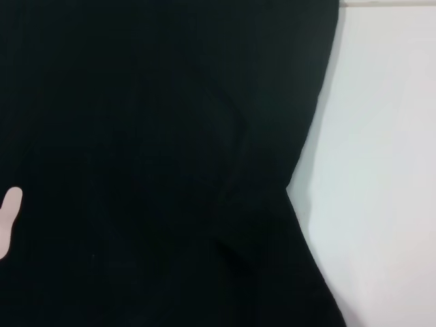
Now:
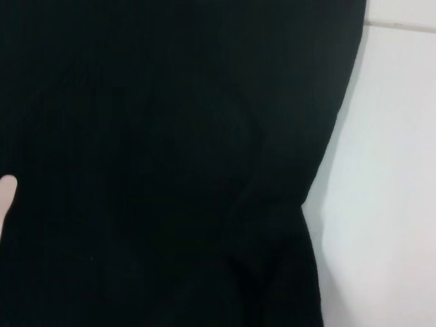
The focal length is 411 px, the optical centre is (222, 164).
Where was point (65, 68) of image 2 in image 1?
[59, 83]
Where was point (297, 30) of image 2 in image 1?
[275, 21]
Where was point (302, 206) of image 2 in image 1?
[287, 188]
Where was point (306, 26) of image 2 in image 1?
[283, 16]
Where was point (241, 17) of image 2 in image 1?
[220, 14]
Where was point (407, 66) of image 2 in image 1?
[385, 42]
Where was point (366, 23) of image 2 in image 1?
[342, 5]
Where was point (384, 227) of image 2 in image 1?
[371, 201]
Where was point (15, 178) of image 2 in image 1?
[20, 190]
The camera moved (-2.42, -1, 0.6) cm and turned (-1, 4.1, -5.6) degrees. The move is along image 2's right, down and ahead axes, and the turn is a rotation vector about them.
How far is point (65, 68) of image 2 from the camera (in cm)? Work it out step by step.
In image 1: (59, 83)
Lens distortion: small
Corrected for the turn = (59, 83) rotated by (1, -4.1, 5.6) degrees = (33, 55)
Shift in x = 33 - 65 = -32 px
Pixels from centre = 33 - 222 = -189 px
Depth = (focal length * move right - pixels from centre * move ahead) / shift = (411 * (-2.42) - (-189) * 0.6) / (-32) = (-994.62 - (-113.4)) / (-32) = -881.22 / (-32) = 27.5 cm
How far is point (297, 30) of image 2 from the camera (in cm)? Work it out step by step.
In image 1: (275, 21)
Lens distortion: small
Corrected for the turn = (275, 21) rotated by (1, -4.1, 5.6) degrees = (260, 19)
Shift in x = 260 - 297 = -37 px
Pixels from centre = 260 - 222 = 38 px
Depth = (focal length * move right - pixels from centre * move ahead) / shift = (411 * (-2.42) - 38 * 0.6) / (-37) = (-994.62 - 22.8) / (-37) = -1017.42 / (-37) = 27.5 cm
